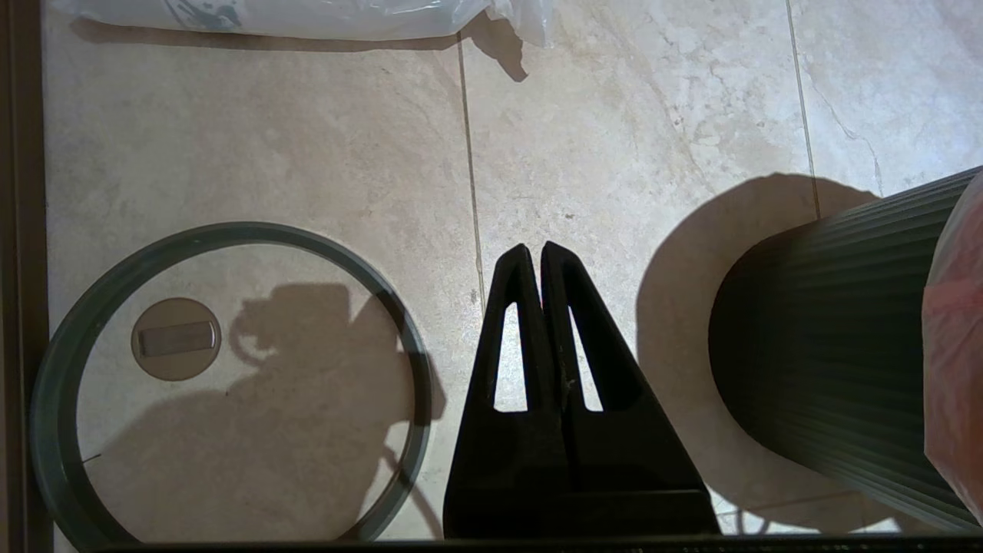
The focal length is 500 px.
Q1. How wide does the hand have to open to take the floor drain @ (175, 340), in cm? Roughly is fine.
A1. Around 6 centimetres across.

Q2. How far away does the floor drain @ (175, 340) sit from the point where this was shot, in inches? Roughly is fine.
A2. Close to 14 inches.

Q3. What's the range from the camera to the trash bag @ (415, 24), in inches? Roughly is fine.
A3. Around 14 inches.

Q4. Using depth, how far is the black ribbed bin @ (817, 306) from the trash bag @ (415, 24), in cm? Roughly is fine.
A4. Close to 34 centimetres.

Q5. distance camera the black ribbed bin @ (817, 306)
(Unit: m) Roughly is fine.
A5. Approximately 0.31 metres.

